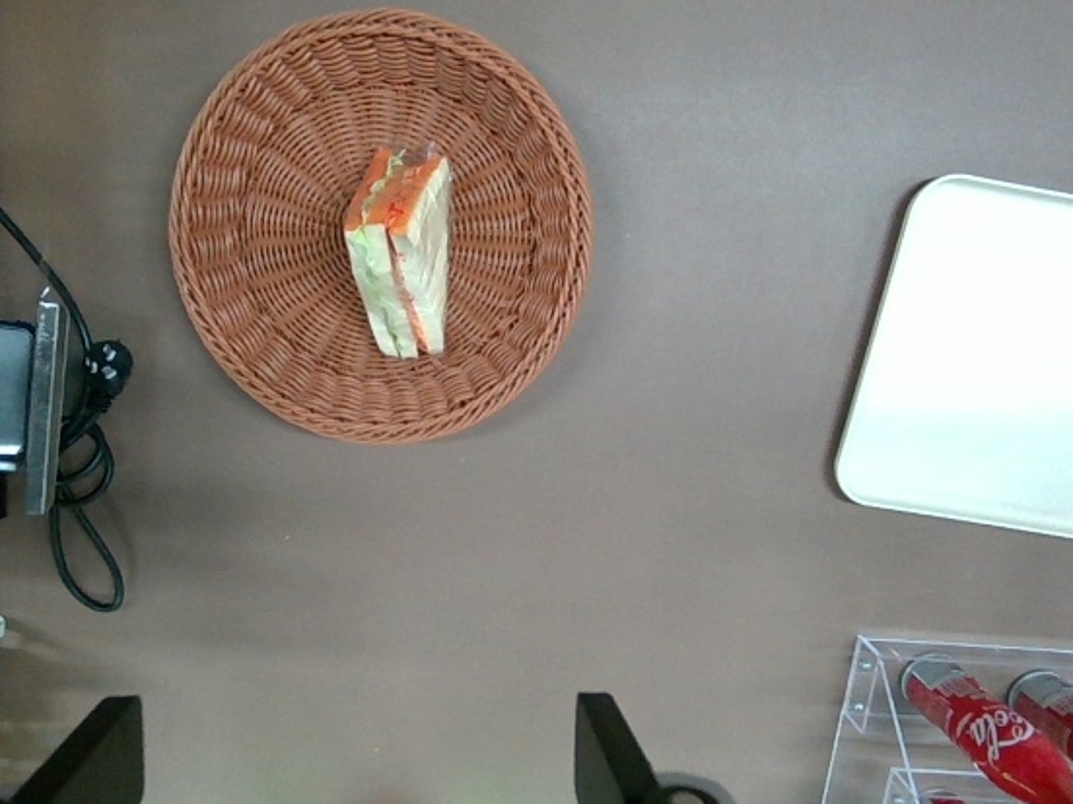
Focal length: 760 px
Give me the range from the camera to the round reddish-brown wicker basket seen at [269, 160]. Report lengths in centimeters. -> 54.8 centimeters
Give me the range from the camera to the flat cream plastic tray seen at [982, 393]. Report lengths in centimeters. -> 60.1 centimeters
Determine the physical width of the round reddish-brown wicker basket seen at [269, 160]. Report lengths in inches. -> 11.4 inches
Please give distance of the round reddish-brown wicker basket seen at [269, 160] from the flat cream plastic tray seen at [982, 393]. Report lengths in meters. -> 0.585 meters
